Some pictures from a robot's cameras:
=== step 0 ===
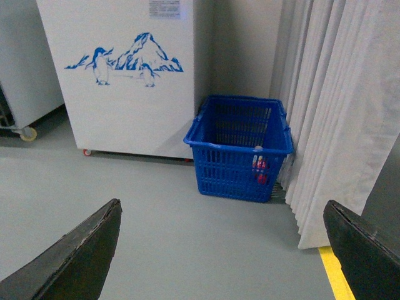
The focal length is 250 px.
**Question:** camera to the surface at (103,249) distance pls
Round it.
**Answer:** Roughly 9 cm

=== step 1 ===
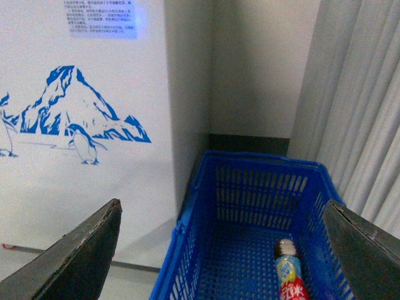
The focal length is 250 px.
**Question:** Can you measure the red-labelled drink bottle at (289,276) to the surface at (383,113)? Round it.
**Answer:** Roughly 40 cm

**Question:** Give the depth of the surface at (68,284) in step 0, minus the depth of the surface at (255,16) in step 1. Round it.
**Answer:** -66 cm

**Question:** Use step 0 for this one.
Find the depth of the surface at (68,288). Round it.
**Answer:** Roughly 7 cm

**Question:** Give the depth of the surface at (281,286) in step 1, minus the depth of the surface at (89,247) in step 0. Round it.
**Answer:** 50 cm

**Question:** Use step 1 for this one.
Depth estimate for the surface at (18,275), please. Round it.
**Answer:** Roughly 6 cm

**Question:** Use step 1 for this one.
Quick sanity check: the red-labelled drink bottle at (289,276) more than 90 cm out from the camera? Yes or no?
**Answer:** No

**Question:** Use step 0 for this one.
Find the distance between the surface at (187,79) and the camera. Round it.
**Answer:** Roughly 83 cm

